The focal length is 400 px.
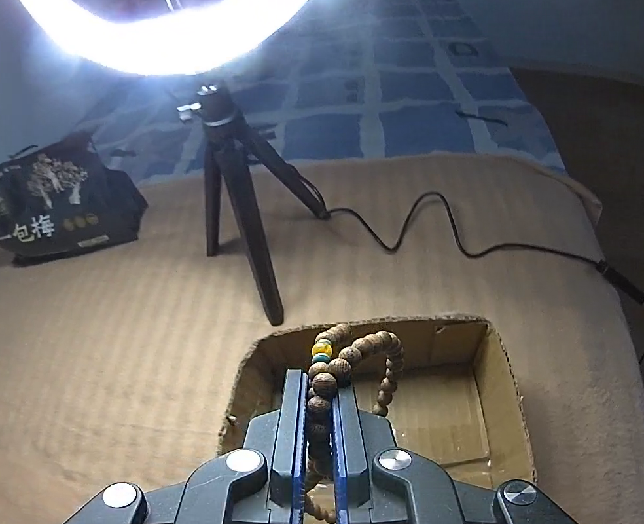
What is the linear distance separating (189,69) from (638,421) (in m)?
0.429

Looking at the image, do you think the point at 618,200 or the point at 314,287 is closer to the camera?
the point at 314,287

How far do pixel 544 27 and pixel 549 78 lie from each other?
0.674 ft

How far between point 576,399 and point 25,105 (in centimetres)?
108.1

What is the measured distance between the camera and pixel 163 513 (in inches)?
2.54

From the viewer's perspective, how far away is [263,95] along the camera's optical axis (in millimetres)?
694

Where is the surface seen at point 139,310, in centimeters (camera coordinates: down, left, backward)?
(4.9, 18.9, -38.6)

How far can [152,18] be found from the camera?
21.1 cm

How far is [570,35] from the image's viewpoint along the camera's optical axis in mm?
1148

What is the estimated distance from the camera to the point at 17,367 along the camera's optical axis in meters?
0.359

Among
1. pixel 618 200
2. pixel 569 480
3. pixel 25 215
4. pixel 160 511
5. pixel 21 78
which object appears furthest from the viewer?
pixel 618 200

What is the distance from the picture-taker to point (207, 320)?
0.365m

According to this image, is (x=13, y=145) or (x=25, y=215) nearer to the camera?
(x=25, y=215)

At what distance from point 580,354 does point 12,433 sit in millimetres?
554

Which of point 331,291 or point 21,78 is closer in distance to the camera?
point 331,291

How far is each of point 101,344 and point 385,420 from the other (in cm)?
36.4

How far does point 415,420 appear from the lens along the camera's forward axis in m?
0.265

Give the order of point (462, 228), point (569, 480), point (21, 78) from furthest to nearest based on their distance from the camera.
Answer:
1. point (21, 78)
2. point (462, 228)
3. point (569, 480)

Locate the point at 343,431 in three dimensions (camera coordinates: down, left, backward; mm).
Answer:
(40, -5, -88)

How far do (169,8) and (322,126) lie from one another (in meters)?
0.385

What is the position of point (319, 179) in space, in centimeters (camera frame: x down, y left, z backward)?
(-9.8, 0.3, -47.2)

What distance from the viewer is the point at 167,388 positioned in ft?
1.055

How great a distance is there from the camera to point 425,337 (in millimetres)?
266
